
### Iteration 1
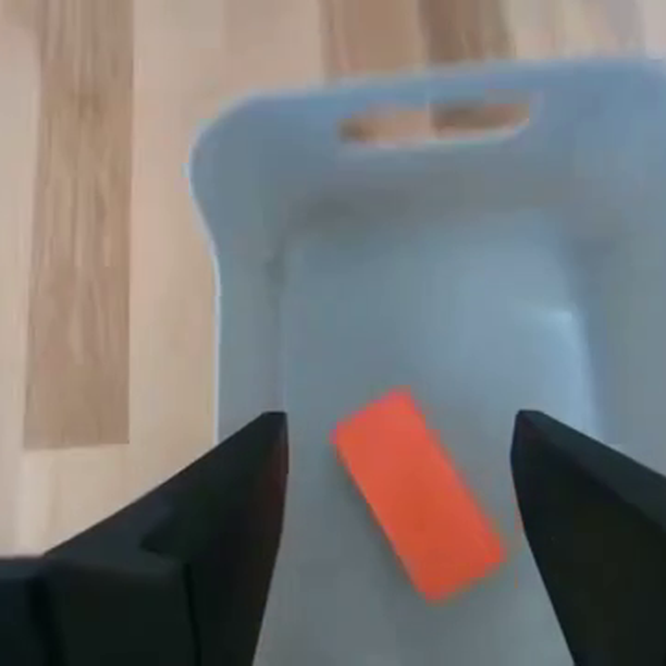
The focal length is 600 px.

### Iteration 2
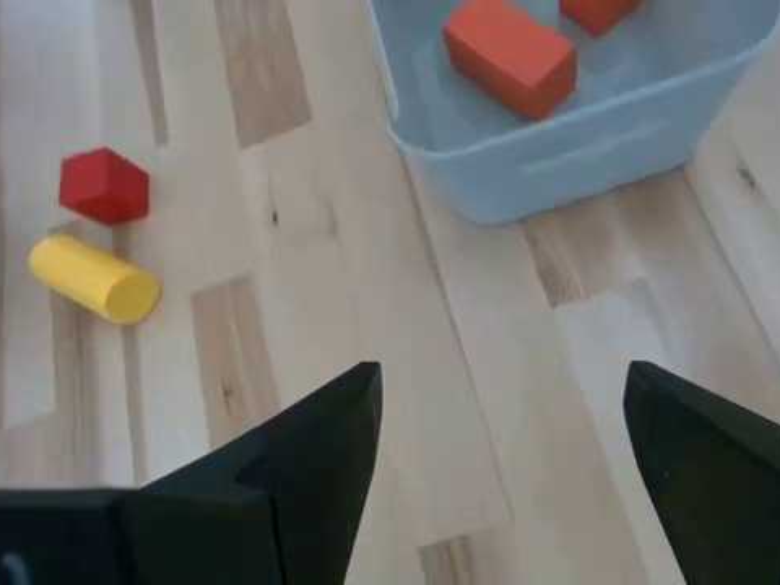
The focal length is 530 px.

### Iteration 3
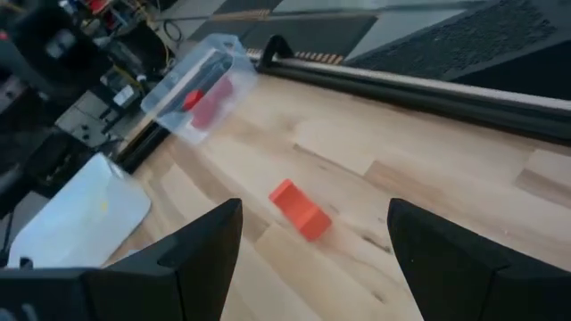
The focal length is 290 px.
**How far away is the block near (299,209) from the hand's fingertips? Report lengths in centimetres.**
19.4

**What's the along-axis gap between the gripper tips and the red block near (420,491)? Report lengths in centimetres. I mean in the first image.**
5.3

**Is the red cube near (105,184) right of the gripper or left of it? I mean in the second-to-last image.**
left

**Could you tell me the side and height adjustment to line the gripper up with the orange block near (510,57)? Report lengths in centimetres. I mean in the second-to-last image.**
1.3 right, then 7.3 up

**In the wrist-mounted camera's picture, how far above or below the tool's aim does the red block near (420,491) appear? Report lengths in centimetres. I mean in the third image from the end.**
4.9 down

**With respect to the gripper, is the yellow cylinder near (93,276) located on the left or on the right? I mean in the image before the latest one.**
left

